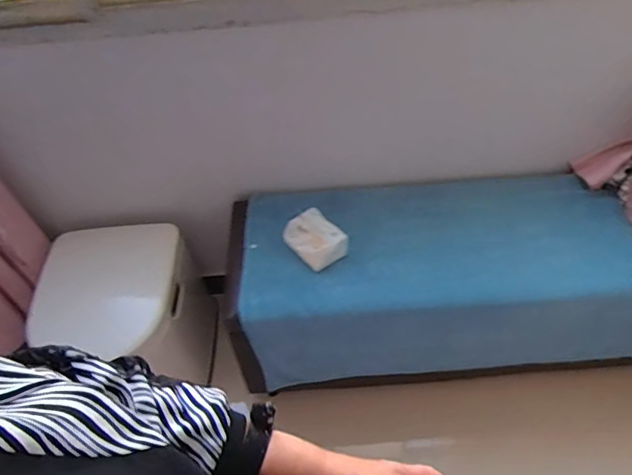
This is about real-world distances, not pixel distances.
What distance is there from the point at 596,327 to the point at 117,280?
4.524 ft

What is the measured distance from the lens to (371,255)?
47.95 inches

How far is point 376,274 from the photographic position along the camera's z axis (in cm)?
119.3

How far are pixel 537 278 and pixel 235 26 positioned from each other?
0.896 m

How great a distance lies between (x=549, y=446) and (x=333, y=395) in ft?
2.325

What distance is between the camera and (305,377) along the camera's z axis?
1331 mm

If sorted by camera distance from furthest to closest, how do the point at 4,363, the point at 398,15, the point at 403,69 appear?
the point at 403,69, the point at 398,15, the point at 4,363

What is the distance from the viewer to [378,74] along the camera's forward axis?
120.3cm

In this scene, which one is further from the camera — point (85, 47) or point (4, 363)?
point (85, 47)

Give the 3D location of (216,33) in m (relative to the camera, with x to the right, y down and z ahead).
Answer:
(-0.206, -0.423, 1.018)

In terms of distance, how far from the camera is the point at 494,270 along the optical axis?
1.202 metres

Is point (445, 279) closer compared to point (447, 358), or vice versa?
point (445, 279)

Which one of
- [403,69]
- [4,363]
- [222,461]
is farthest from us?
[403,69]

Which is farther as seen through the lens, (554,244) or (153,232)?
(153,232)

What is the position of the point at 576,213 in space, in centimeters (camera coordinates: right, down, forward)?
(67.5, -6.2, 127.0)

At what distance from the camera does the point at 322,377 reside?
4.394 ft

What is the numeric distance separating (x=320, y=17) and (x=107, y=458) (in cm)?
97.7

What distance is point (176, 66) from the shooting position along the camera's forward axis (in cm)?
108.0

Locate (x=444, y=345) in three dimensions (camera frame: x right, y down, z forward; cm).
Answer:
(33.6, 28.1, 127.7)

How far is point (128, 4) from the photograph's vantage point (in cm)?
97.6

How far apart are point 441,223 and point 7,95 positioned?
1.087 m

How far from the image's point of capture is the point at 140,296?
158.7 centimetres

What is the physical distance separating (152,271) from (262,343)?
1.816 feet
